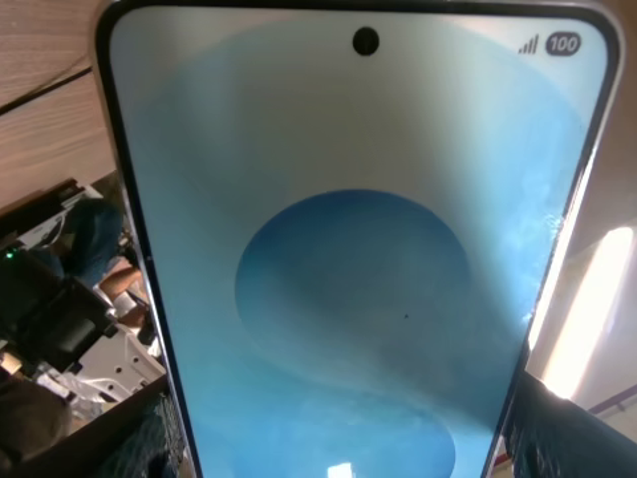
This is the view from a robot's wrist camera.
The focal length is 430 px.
the point at (475,190) depth (from camera): 68 mm.
the point at (503,347) depth estimate: 80 mm.
the point at (535,381) → the point at (475,190) length: 42 mm.
the point at (258,356) camera range: 83 mm.
range to the point at (543,183): 67 mm.
camera depth of the point at (535,381): 81 mm.
